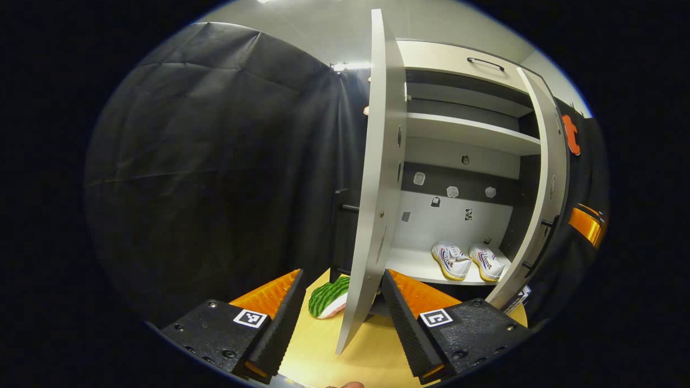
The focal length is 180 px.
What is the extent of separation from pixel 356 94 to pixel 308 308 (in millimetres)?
1144

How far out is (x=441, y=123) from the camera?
14.46 inches

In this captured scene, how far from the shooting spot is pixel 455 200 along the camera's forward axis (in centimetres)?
58.1

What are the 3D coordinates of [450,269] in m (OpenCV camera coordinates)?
(0.281, 0.228, 0.375)

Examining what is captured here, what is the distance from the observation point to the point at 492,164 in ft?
1.589

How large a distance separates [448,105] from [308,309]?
103.4 centimetres

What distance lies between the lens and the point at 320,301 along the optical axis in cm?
50.8

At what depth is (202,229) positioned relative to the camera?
39.6cm

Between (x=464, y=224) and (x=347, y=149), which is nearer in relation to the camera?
(x=464, y=224)

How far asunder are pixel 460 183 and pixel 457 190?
0.105 ft

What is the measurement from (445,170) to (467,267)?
0.393 m

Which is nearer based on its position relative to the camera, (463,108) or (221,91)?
(221,91)

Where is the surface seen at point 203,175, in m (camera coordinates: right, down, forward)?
(-0.407, -0.061, 0.390)

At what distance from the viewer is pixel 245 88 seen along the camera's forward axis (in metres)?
0.428

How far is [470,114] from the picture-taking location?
492mm

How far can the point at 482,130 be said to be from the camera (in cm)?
32.0

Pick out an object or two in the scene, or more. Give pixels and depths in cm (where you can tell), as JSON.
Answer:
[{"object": "open shoe cabinet", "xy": [466, 131], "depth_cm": 36.7}, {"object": "light wooden tabletop", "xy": [366, 356]}]

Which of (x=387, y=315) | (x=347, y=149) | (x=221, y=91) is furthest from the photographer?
(x=347, y=149)
